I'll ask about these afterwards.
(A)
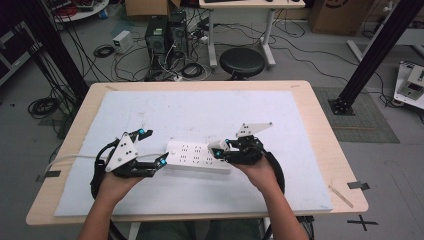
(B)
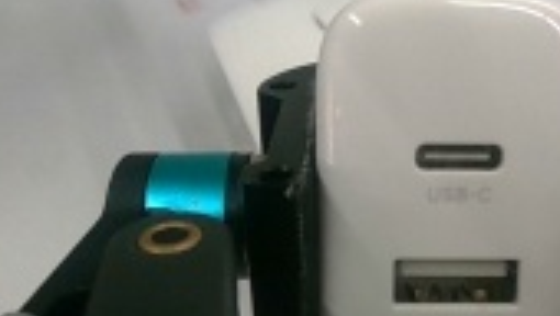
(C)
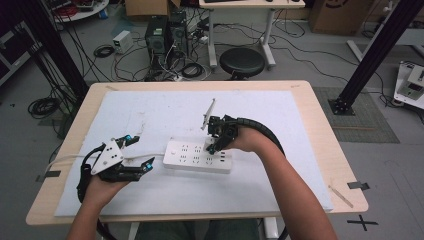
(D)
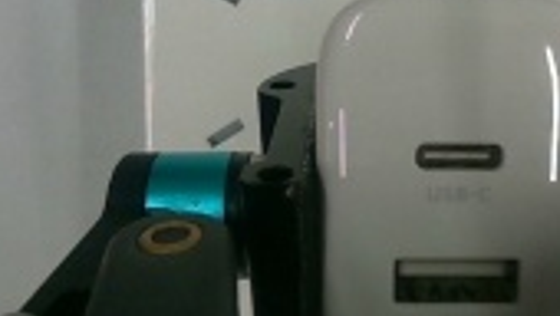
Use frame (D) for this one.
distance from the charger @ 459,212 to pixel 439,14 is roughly 2.4 centimeters
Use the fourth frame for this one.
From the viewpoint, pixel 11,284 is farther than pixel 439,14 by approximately 9.6 centimeters.
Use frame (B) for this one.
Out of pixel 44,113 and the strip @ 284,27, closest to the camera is the strip @ 284,27.
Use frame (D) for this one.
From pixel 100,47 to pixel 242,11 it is 4.9 centimeters.
